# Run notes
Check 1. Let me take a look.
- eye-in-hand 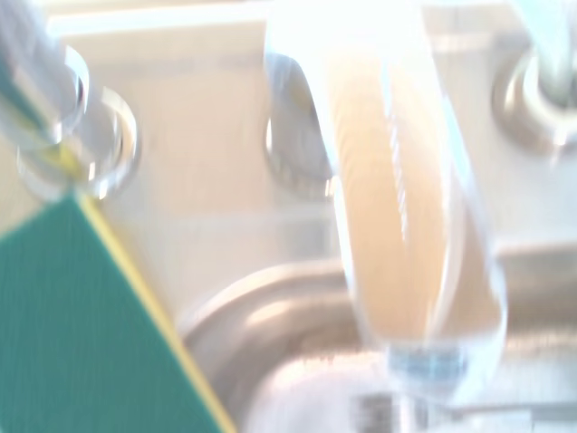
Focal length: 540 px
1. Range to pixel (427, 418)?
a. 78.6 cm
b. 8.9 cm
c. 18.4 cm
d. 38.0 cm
d
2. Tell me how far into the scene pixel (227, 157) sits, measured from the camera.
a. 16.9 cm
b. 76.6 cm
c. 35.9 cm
c
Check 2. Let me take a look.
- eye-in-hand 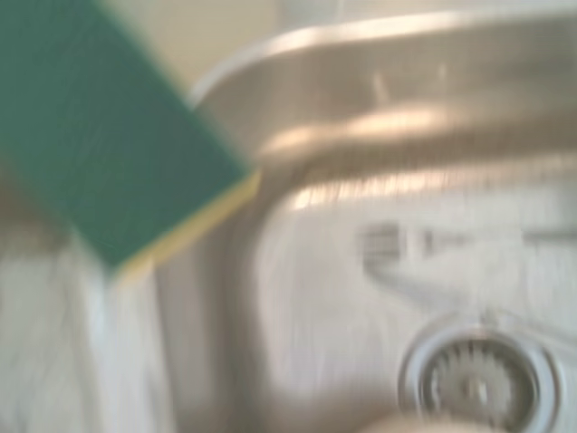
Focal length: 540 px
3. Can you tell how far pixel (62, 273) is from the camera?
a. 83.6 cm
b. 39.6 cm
b
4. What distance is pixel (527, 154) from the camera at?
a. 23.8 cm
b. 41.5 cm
b
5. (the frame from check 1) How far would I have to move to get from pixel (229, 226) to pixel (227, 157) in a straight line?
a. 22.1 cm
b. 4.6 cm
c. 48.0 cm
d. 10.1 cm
b
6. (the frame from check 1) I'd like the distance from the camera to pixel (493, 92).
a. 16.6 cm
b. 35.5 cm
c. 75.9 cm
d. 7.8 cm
b
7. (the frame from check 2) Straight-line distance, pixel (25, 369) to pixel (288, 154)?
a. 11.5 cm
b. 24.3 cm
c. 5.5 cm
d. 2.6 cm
b
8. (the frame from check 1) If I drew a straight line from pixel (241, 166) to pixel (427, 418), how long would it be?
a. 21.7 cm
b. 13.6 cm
a
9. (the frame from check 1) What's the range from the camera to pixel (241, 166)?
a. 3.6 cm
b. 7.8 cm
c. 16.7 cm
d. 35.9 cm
d
